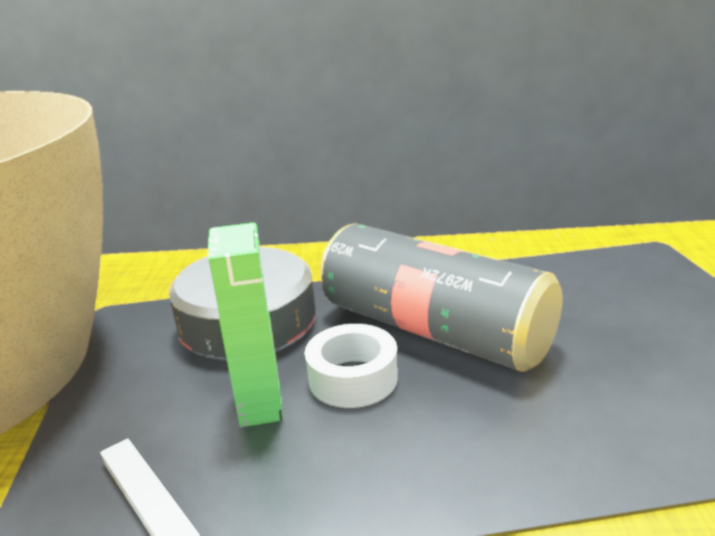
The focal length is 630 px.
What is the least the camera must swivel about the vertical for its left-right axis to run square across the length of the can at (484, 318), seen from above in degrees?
50
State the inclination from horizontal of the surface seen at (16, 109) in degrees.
87
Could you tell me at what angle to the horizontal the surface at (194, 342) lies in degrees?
90
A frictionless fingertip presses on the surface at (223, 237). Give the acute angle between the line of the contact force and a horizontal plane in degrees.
90
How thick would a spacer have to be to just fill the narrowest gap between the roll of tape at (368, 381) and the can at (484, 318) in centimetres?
1.4
